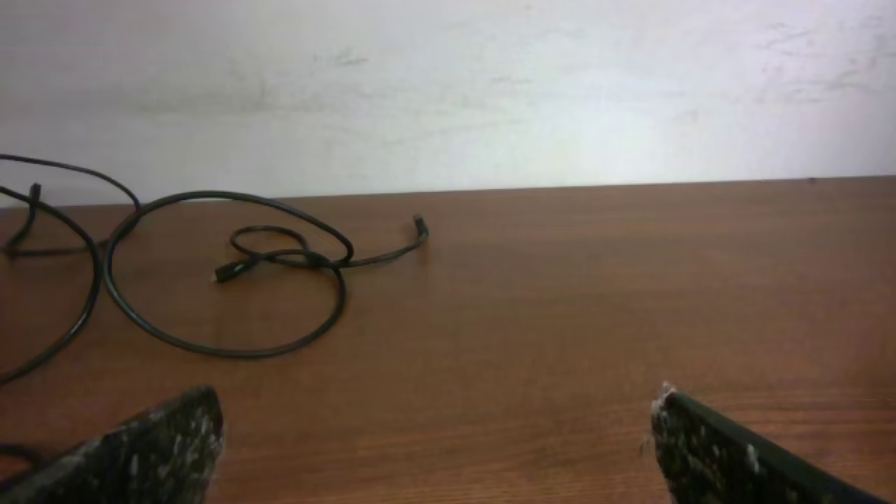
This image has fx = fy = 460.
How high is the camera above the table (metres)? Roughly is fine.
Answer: 0.25 meters.
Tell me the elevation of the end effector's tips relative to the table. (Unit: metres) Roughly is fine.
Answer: 0.17 meters.
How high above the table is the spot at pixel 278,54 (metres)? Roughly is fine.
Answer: 0.18 meters.
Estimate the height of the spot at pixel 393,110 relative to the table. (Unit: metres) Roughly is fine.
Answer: 0.11 meters.
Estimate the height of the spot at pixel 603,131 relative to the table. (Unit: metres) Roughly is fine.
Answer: 0.08 meters.
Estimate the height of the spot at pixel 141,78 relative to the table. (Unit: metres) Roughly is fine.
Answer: 0.15 meters.
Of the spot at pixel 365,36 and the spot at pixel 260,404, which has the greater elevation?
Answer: The spot at pixel 365,36.
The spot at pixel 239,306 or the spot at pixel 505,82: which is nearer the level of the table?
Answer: The spot at pixel 239,306.
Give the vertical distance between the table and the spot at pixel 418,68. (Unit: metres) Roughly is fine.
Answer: 0.16 meters.
